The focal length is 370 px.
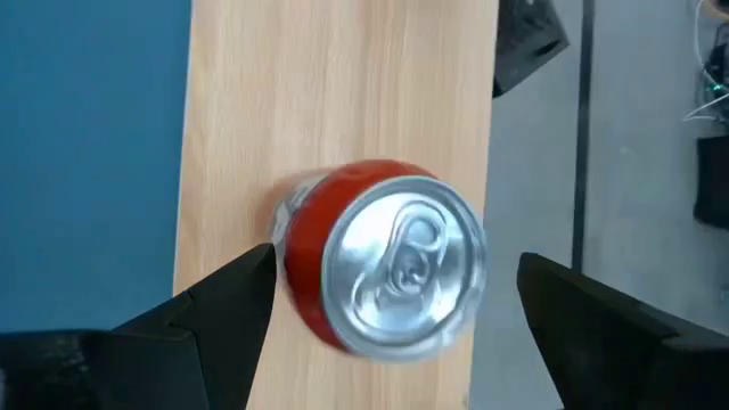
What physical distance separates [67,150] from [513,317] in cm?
154.1

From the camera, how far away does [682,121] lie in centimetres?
193.7

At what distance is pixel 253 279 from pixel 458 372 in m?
0.198

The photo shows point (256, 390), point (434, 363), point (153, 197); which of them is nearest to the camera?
point (256, 390)

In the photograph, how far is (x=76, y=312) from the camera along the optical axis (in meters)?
0.282

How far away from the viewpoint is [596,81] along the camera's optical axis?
169.5cm

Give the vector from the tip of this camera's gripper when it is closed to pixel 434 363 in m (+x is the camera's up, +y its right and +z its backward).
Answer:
(-0.081, 0.031, -0.122)

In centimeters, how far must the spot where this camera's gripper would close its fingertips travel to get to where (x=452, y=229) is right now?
1.8

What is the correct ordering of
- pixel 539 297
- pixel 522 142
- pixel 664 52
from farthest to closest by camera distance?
pixel 664 52 → pixel 522 142 → pixel 539 297

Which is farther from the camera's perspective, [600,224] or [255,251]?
[600,224]

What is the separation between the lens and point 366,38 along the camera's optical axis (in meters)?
0.220

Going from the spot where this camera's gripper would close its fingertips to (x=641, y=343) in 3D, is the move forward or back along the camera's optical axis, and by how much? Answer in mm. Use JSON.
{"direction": "back", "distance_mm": 45}

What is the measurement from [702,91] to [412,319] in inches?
106.87

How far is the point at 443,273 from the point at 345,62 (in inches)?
6.13

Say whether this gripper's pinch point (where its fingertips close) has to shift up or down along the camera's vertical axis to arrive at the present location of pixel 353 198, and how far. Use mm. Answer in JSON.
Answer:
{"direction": "up", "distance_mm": 21}

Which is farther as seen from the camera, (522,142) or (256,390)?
(522,142)

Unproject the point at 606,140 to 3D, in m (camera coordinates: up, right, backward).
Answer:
(0.313, 1.126, -1.720)

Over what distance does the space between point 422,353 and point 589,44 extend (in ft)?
6.655

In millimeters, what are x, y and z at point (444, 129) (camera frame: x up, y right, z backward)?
(49, 49, -234)

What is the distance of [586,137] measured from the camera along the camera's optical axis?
1669mm

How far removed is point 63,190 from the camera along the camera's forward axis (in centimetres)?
28.0

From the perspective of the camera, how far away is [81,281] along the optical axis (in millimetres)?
283

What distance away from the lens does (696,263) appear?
1.978 meters

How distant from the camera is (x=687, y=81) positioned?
1951 millimetres

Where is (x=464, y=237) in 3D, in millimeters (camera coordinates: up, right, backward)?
(-9, 28, -107)

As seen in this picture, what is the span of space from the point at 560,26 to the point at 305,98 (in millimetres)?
866

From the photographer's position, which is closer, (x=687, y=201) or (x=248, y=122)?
(x=248, y=122)
